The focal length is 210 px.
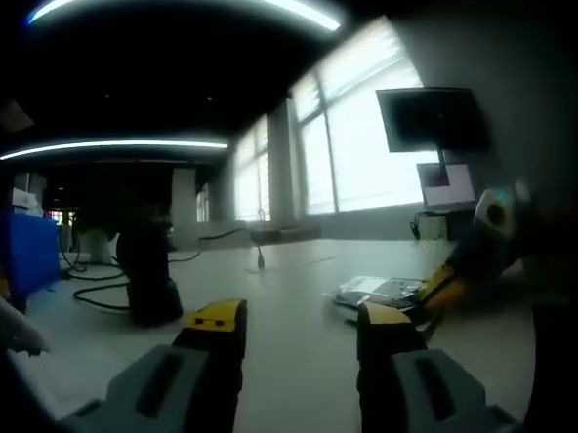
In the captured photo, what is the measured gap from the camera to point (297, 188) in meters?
2.712

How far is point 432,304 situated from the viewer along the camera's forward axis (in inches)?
7.72

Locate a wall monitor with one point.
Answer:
(430, 118)

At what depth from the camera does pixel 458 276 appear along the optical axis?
187 millimetres

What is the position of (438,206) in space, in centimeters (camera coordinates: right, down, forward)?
(78.9, -5.9, 89.0)

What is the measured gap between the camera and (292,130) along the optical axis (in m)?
2.726

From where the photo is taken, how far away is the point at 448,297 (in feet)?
0.598

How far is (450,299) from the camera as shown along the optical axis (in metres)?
0.180

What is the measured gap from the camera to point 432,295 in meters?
0.201

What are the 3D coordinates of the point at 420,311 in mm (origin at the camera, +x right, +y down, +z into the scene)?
(167, 121, 206)
